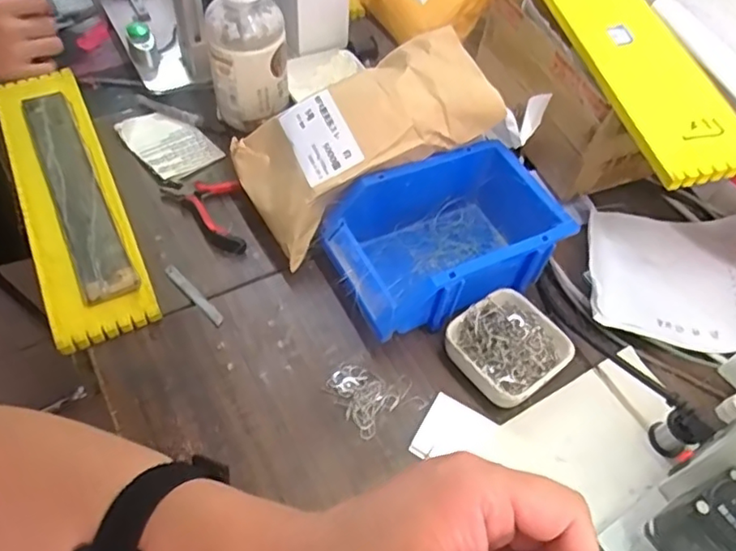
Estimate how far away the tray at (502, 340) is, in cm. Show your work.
Edges: (469, 306), (544, 385)
Actual size ≈ 8.8 cm
Apparent size = √((544 − 469)² + (385 − 306)²) = 109 px
Focal length ≈ 590 px
Depth = focal length × actual size ÷ apparent size = 590 × 8.8 ÷ 109 = 47.6 cm
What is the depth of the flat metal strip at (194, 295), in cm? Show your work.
Edges: (166, 267), (222, 323)
Actual size ≈ 6.8 cm
Apparent size = √((222 − 166)² + (323 − 267)²) = 79 px
Depth = focal length × actual size ÷ apparent size = 590 × 6.8 ÷ 79 = 50.8 cm
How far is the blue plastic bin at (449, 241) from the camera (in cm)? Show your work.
Edges: (350, 290), (555, 198)
Actual size ≈ 19.4 cm
Apparent size = √((555 − 350)² + (290 − 198)²) = 225 px
Depth = focal length × actual size ÷ apparent size = 590 × 19.4 ÷ 225 = 50.9 cm
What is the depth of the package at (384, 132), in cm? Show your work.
Edges: (258, 213), (471, 56)
Actual size ≈ 23.0 cm
Apparent size = √((471 − 258)² + (213 − 56)²) = 265 px
Depth = focal length × actual size ÷ apparent size = 590 × 23.0 ÷ 265 = 51.2 cm
